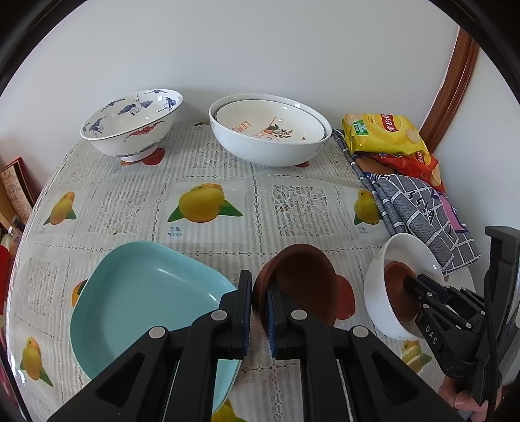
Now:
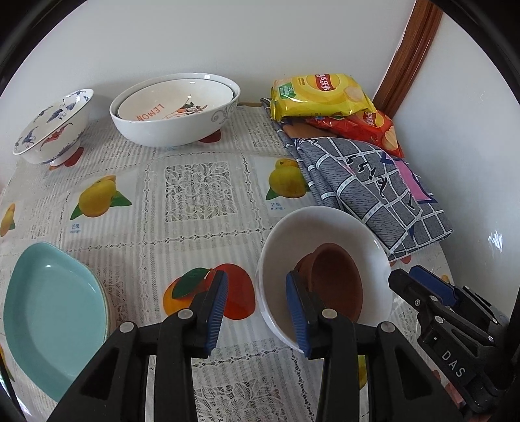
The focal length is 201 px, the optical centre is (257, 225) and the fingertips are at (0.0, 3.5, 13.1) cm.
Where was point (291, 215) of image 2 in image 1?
[391, 241]
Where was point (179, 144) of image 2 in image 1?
[278, 165]
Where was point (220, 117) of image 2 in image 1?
[320, 148]
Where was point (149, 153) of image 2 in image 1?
[247, 168]
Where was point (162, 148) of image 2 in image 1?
[259, 166]
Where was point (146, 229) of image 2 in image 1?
[261, 240]
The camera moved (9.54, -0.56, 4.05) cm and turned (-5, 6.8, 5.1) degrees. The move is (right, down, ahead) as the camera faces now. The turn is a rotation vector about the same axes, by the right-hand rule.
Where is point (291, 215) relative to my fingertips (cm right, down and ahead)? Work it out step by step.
Same point in image 1: (391, 241)
Lens distortion: too large to triangulate
Depth by eye ~ 15.2 cm
Right of the camera = (x - centre x) * depth / focal length = (291 - 257) * 15.2 / 201 = 2.6 cm
Down from the camera = (y - centre y) * depth / focal length = (215 - 225) * 15.2 / 201 = -0.8 cm
From the fingertips = (right, down, depth) - fingertips = (2.6, -0.8, 15.2) - (0.0, 3.5, 13.1) = (2.6, -4.3, 2.1) cm
If I closed now, would that point be between the fingertips? no
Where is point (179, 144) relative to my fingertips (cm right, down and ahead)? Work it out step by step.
Same point in image 1: (278, 165)
Lens distortion: too large to triangulate
Depth by eye ~ 23.0 cm
Right of the camera ~ -10.1 cm
Down from the camera ~ -10.6 cm
From the fingertips = (right, down, depth) - fingertips = (-10.1, -10.6, 23.0) - (0.0, 3.5, 13.1) = (-10.1, -14.1, 9.9) cm
If I closed now, would that point be between the fingertips? no
